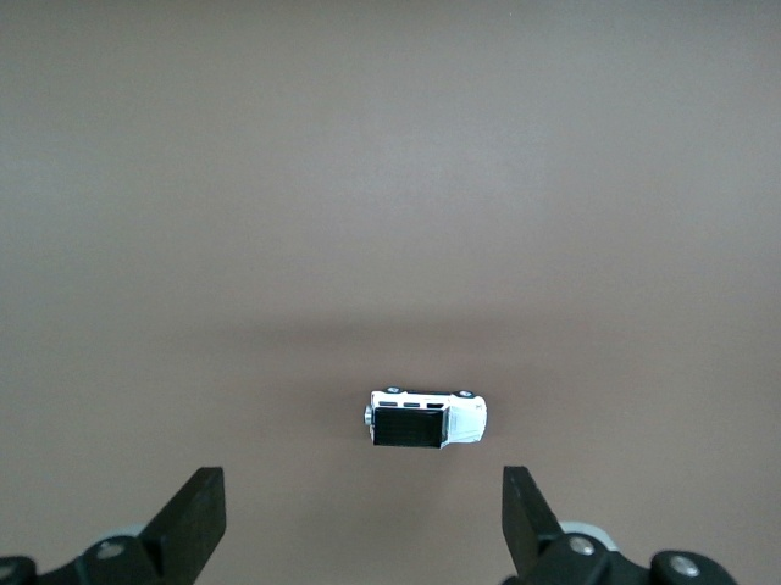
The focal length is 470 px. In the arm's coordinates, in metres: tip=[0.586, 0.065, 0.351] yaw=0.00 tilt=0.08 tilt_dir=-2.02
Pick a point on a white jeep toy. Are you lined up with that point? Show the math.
White jeep toy: pixel (403, 417)
Going straight down, the gripper lands at: (396, 302)
Error right in the picture: about 0.006 m
Error up in the picture: about -0.113 m
Picture right, in the arm's axes = (cos(yaw), sin(yaw)) = (cos(0.00), sin(0.00)) = (1.000, 0.000)
Picture up, in the arm's axes = (-sin(yaw), cos(yaw)) = (0.000, 1.000)
Move = error right * picture right + error up * picture up = 0.006 * (1.000, 0.000) + (-0.113) * (0.000, 1.000) = (0.006, -0.113) m
New position = tip + move = (0.586, 0.065) + (0.006, -0.113) = (0.592, -0.048) m
Distance to move = sqrt(0.006^2 + (-0.113)^2) = 0.113 m
Lined up (within 0.02 m)? 0.113 >= 0.02, so no
